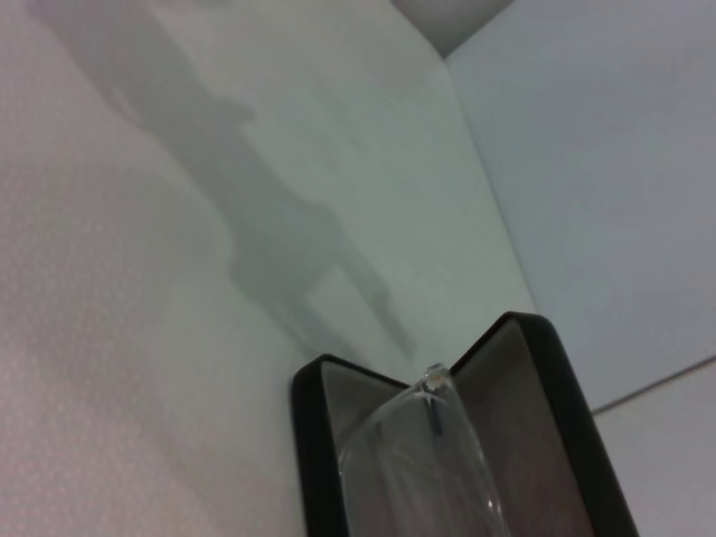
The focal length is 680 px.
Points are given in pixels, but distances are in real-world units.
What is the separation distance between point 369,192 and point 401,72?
198mm

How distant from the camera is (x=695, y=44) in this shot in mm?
497

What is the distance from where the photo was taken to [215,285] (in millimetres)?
249

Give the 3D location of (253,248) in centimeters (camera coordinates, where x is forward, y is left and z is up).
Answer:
(27.9, 4.6, 0.9)

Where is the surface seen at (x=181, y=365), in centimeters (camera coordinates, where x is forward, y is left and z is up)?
(21.8, 5.9, -3.0)

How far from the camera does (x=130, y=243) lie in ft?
0.743

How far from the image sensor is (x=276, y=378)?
0.826 feet

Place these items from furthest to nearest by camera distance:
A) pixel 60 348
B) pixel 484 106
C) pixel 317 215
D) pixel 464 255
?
pixel 484 106 > pixel 464 255 > pixel 317 215 > pixel 60 348

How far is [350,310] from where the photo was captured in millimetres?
314

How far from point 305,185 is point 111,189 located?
0.121 m

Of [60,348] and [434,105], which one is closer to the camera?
[60,348]

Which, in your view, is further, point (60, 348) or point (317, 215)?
point (317, 215)

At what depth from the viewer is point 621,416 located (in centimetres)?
44.5

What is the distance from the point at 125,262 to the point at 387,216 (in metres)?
0.199

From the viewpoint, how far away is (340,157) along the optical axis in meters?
0.385

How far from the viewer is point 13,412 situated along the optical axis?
0.168m

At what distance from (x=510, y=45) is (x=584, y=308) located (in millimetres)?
268
